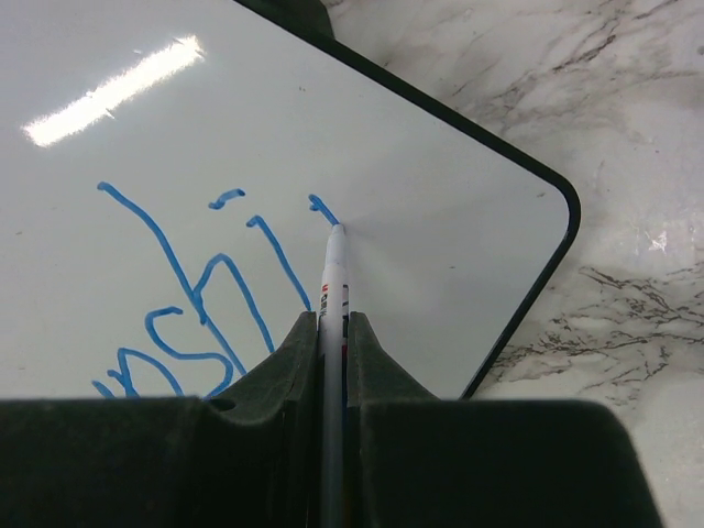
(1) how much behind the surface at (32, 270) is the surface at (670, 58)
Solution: 3.4cm
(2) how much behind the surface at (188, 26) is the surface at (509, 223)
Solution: 4.6cm
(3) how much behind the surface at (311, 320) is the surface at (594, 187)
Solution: 8.8cm
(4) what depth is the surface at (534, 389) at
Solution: 23.2cm
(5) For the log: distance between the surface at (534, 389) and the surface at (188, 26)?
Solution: 23.1cm
